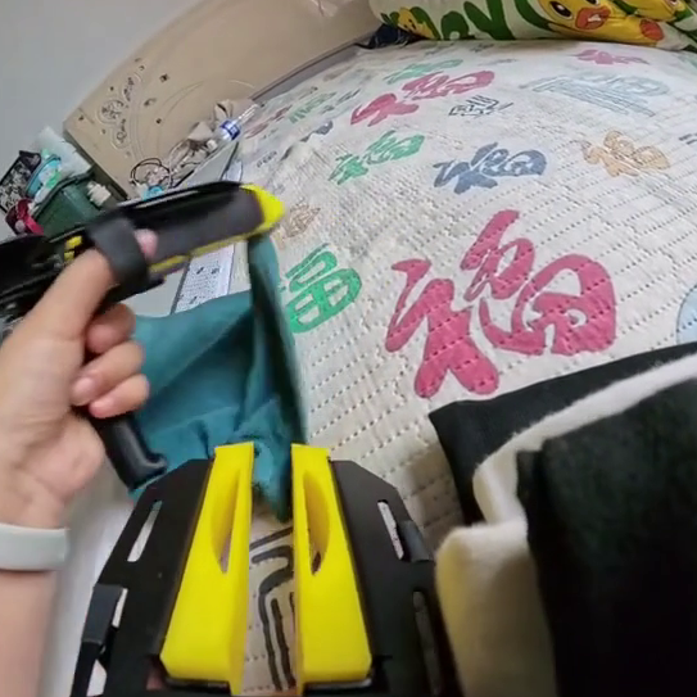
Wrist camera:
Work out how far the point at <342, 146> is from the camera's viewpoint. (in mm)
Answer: 583 mm
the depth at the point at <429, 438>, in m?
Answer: 0.191 m
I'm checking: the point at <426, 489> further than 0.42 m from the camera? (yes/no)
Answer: no
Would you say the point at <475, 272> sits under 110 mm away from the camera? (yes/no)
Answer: no
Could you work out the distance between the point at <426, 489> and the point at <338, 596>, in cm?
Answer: 12.1 cm
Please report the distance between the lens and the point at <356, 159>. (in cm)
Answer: 51.1 cm
